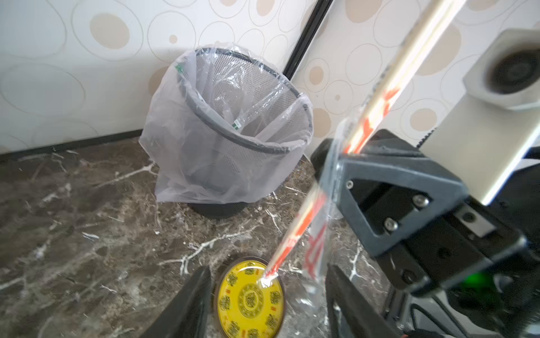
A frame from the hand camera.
Estimate the camera's range to the pale disposable chopsticks at pixel (x=409, y=67). I need it in centimetres. Number only.

7.5

i need the depth for the yellow round disc at pixel (x=250, y=298)
I need it in centimetres. Number only.

38.4

The point at (x=189, y=157) or the point at (x=198, y=230), farther from camera?

point at (x=198, y=230)

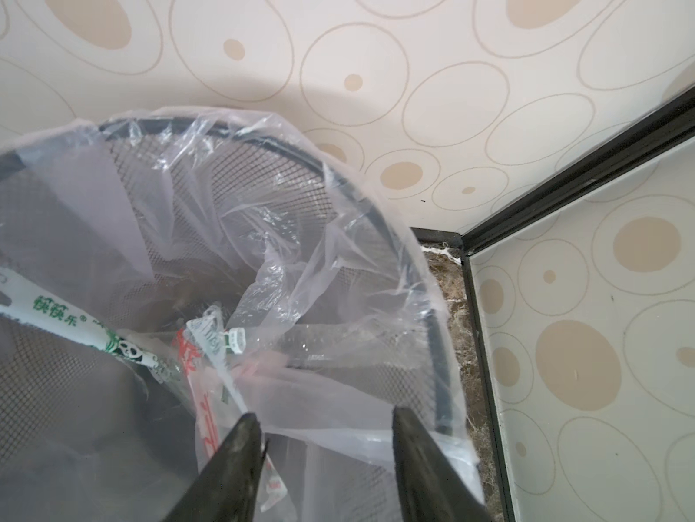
Estimate the camera's range to the point at (x=553, y=35). I need it in centimetres. Number only.

25.3

i need the depth for the point at (x=666, y=270)
I need it in centimetres. Number only.

33.2

The point at (x=44, y=302) or the point at (x=28, y=60), farther from camera?

point at (x=28, y=60)

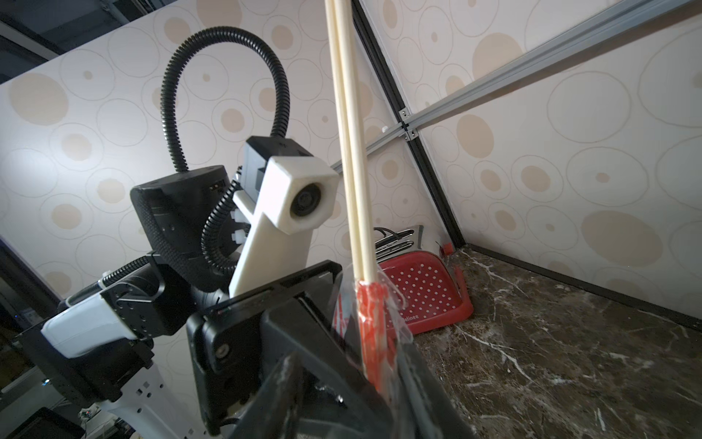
Estimate the camera's range to the point at (x=128, y=86). I need it in centimetres. Number only.

59.3

i need the depth for the point at (x=255, y=19)
I need it in centimetres. Number only.

64.6

The point at (x=565, y=230) or the point at (x=471, y=287), farther from camera?

point at (x=471, y=287)

